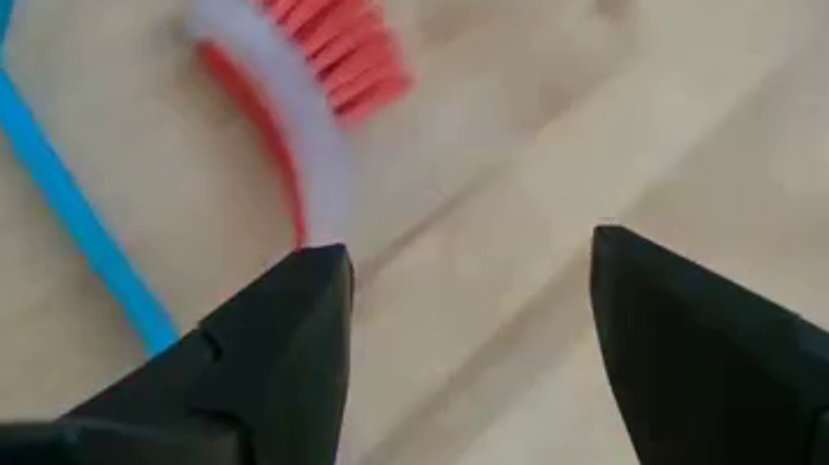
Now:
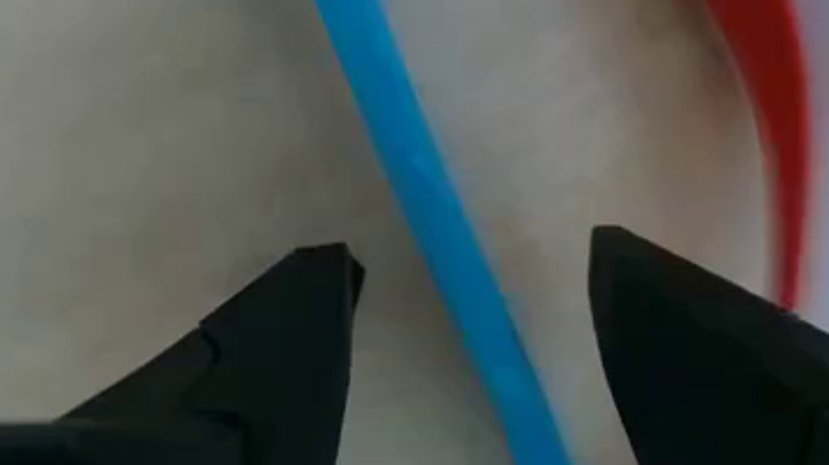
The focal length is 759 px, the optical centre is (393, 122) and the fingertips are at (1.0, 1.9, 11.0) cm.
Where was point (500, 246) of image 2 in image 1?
[144, 255]
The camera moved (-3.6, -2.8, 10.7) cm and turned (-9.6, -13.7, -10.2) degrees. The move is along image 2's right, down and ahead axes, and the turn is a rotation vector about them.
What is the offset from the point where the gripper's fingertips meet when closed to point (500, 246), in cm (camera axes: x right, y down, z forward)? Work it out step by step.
Match in image 1: (144, 255)
Lens distortion: small
With the camera's turn undone = (144, 255) rotated by (9.6, 13.7, 10.2) degrees = (328, 96)
Parallax in x = 328 - 500 = -172 px
Pixels from centre = 328 - 393 = -65 px
Depth = (focal length * move right - pixels from centre * move ahead) / parallax = (759 * (-3.6) - (-65) * 10.7) / (-172) = (-2732.4 - (-695.5)) / (-172) = -2036.9 / (-172) = 11.8 cm
Right of the camera = (x - centre x) * depth / focal length = (500 - 393) * 11.8 / 759 = 1.7 cm
Down from the camera = (y - centre y) * depth / focal length = (246 - 122) * 11.8 / 759 = 1.9 cm
From the fingertips = (right, down, depth) - fingertips = (1.7, 1.9, 11.8) - (1.0, 1.9, 11.0) = (0.7, 0.0, 0.8) cm
Between the fingers? maybe
